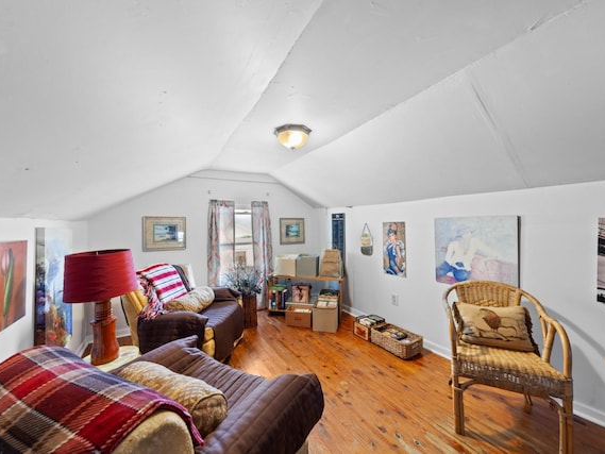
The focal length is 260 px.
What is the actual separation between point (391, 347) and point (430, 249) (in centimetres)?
109

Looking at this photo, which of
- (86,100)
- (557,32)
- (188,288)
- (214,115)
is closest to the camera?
(86,100)

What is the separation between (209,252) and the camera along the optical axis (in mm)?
3569

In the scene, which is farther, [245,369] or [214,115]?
[245,369]

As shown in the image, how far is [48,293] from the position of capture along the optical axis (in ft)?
5.58

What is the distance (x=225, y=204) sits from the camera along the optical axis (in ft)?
12.2

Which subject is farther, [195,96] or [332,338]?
[332,338]

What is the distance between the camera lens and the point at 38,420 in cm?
59

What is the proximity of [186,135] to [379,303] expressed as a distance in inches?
114

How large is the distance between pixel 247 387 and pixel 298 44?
162cm

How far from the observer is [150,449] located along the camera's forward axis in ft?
1.95

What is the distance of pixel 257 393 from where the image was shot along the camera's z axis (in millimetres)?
1056

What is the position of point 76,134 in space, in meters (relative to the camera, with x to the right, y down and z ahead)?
(-0.82, -0.34, 0.93)

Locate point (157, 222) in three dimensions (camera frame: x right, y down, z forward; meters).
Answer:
(-1.87, -0.05, 3.31)

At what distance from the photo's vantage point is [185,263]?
3471 millimetres

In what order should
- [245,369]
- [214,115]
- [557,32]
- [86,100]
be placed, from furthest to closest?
[245,369]
[214,115]
[557,32]
[86,100]

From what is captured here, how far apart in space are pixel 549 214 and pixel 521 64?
1.26m

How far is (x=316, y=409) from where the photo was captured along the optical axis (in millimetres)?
1120

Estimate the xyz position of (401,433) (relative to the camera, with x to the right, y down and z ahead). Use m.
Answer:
(0.63, 1.32, 1.64)

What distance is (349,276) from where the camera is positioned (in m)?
3.82

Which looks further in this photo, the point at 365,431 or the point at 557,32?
the point at 365,431

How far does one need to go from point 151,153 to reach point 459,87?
186 cm

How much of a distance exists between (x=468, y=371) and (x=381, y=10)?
1971 mm
